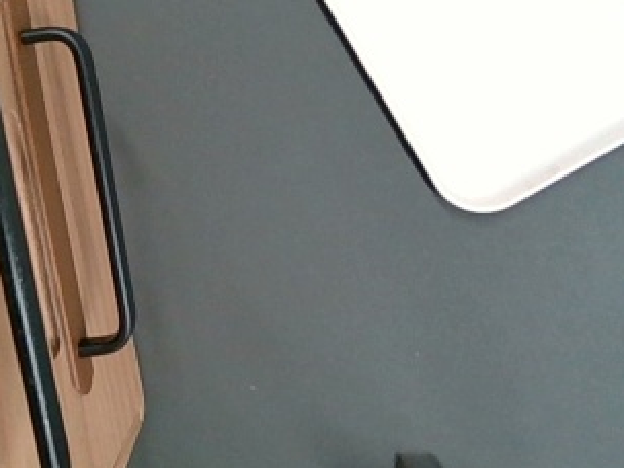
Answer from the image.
The range from the camera to pixel (107, 107) is 0.504 m.
Pixel (343, 378) is at a depth of 0.558 m.
Pixel (3, 343) is at a depth of 0.299 m.
Seen from the camera, of pixel (600, 352) and pixel (76, 237) the further one is pixel (600, 352).
The distance between the lens and pixel (300, 271) is 0.537 m.
Pixel (224, 19) is at a depth of 0.492 m.
